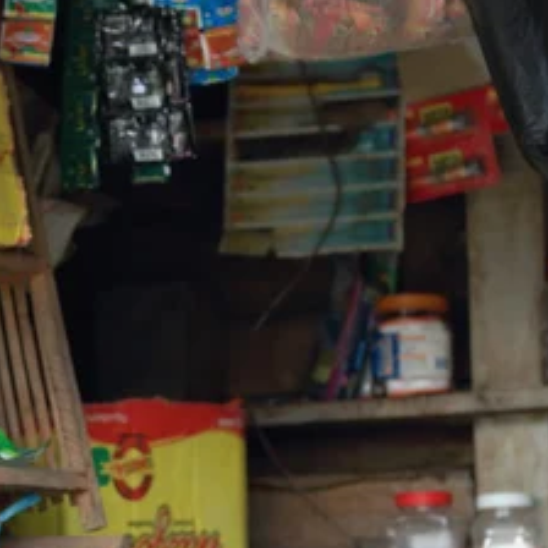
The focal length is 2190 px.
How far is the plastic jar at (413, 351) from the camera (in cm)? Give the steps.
Endpoints: (412, 292), (412, 395)
Physical span: about 23.6 cm
Apparent span = 395 - 292 = 103 px
Distance = focal length * physical span / apparent span = 2190 * 23.6 / 103 = 501.8 cm
